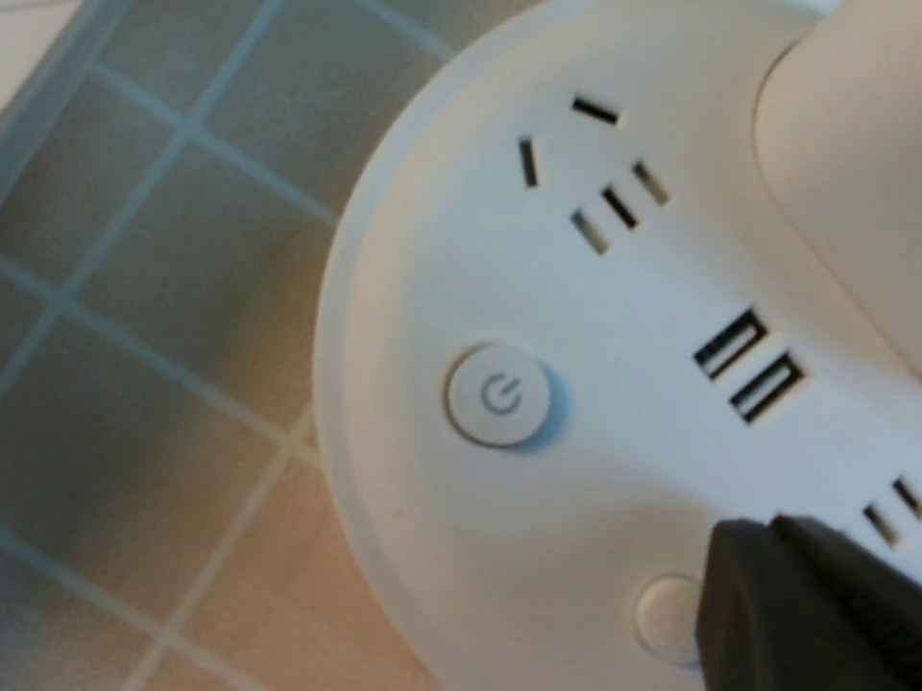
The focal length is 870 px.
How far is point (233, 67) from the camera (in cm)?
15.9
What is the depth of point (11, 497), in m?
0.148
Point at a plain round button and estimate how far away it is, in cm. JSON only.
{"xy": [665, 614], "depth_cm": 12.6}
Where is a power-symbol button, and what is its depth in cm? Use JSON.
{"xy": [499, 394], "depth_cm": 12.6}
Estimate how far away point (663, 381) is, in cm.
13.0
